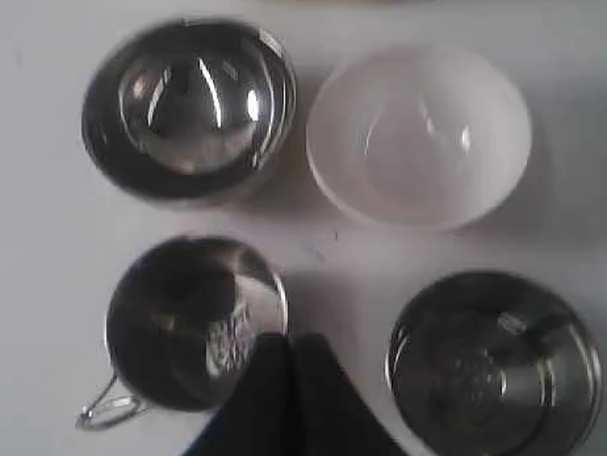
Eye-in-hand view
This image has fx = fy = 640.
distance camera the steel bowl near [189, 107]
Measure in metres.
0.356 metres
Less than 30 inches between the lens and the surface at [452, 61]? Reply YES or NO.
YES
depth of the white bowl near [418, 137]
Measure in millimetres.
410 millimetres
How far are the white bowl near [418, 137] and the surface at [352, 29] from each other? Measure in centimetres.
9.8 centimetres
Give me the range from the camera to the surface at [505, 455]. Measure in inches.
12.8 inches
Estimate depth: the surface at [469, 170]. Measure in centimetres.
39.8 centimetres
